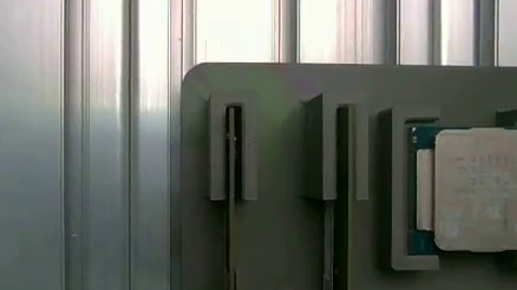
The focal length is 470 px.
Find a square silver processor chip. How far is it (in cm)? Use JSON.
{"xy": [486, 186], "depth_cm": 16.2}
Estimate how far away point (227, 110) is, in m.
0.15
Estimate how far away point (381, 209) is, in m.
0.17
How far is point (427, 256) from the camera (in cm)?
16.4
